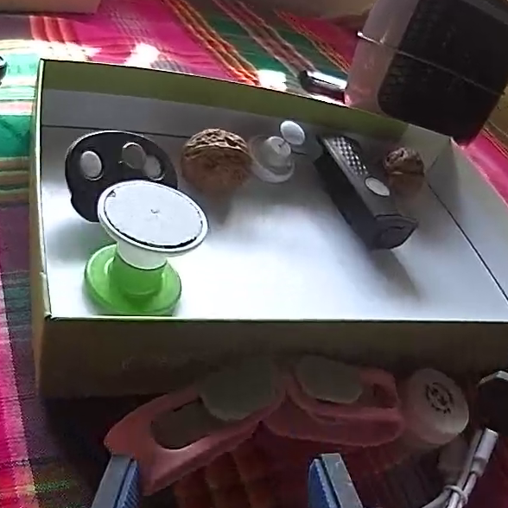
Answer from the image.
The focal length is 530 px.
If the wrist camera were rolled a half turn about its viewing axis before the shot, which side of the white cap at (432,400) would the walnut at (216,161) appear on, left or right? right
To pass between the white cap at (432,400) and the walnut at (216,161) without going around either, which side of the white cap at (432,400) should the fingers skim past, left or right? left
If objects were handed over in order from the top of the image to the bottom, which of the white cap at (432,400) or the walnut at (216,161) would be handed over first? the walnut
Which side of the photo, top or bottom, should a crop start from so that the white cap at (432,400) disappears before the walnut at (216,161)? bottom
